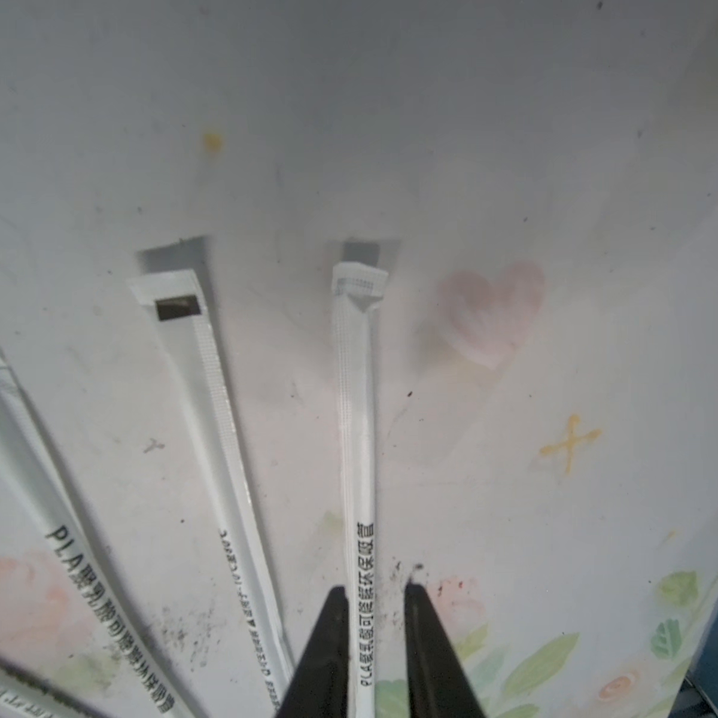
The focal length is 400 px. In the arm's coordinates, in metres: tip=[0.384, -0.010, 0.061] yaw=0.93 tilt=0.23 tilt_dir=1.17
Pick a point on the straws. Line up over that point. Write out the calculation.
Straws: pixel (356, 435)
Going straight down, the gripper lands at: (339, 475)
Gap right in the picture ≈ 0.006 m
Gap up in the picture ≈ 0.014 m
Picture right, in the arm's axes = (cos(yaw), sin(yaw)) = (cos(0.93), sin(0.93)) = (0.598, 0.802)
Picture up, in the arm's axes = (-sin(yaw), cos(yaw)) = (-0.802, 0.598)
Move = gap right * picture right + gap up * picture up = 0.006 * (0.598, 0.802) + 0.014 * (-0.802, 0.598) = (-0.008, 0.013) m
Target = tip + move = (0.384, -0.010) + (-0.008, 0.013) = (0.376, 0.003) m
Length of the move = sqrt((-0.008)^2 + 0.013^2) = 0.015 m
Already lined up (within 0.02 m)? 0.015 < 0.02, so yes
